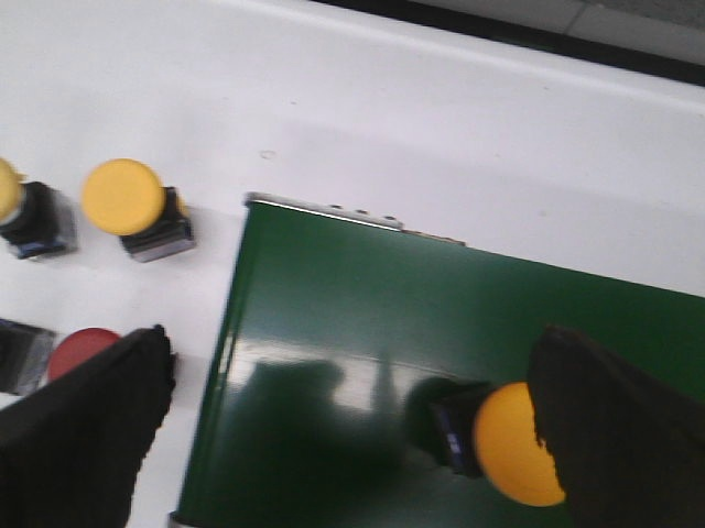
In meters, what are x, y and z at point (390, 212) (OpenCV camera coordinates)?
(0.023, -0.017, 0.339)

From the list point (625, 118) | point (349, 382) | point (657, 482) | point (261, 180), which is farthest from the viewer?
point (625, 118)

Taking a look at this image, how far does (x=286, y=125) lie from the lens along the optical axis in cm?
35.0

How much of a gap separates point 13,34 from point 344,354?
0.303 m

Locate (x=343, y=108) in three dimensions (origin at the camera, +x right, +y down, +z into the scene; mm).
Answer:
(-7, -87, 356)

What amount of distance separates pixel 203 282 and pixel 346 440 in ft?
0.428

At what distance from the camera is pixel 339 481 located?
23.9cm

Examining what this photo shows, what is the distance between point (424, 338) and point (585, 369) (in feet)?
0.564

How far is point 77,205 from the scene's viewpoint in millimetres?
325

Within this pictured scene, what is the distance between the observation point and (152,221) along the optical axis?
257 mm

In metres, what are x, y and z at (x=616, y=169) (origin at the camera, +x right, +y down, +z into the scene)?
(0.173, -0.046, 0.358)

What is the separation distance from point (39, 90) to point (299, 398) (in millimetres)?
260

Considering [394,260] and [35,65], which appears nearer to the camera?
[394,260]

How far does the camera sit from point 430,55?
0.372m

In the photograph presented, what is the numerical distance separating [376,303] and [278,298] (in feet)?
0.154

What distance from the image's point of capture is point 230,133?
34.5 centimetres

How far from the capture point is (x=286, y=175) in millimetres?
340

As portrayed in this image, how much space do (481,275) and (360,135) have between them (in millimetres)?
135

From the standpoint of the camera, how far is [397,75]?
0.366 metres

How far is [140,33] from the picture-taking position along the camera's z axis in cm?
36.0

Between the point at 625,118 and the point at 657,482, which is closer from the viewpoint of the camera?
the point at 657,482

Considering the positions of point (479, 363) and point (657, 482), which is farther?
point (479, 363)

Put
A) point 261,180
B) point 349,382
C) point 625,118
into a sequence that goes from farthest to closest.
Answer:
point 625,118, point 261,180, point 349,382
